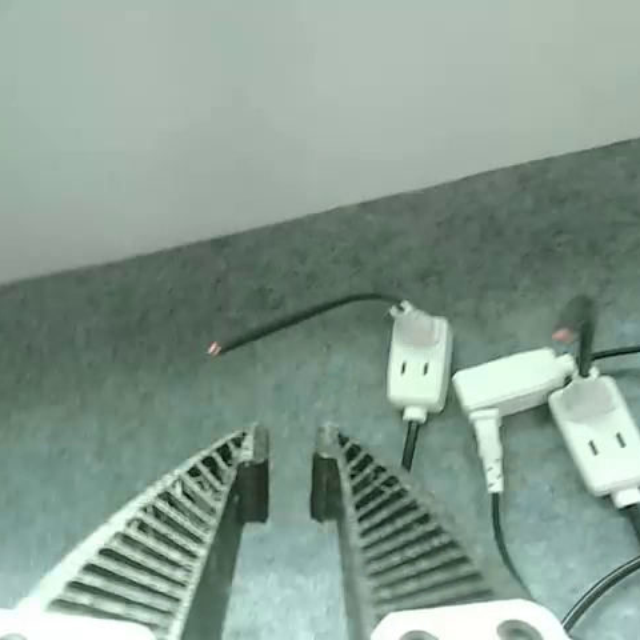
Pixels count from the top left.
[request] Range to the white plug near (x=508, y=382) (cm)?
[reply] 28.5 centimeters.
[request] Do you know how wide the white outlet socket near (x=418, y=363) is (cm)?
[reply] 3.3 centimeters.
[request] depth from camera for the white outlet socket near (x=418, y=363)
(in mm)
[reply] 314 millimeters.
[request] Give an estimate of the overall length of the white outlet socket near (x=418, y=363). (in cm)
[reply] 5.8 centimeters.
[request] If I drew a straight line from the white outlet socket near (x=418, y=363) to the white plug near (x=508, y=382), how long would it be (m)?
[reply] 0.048 meters.
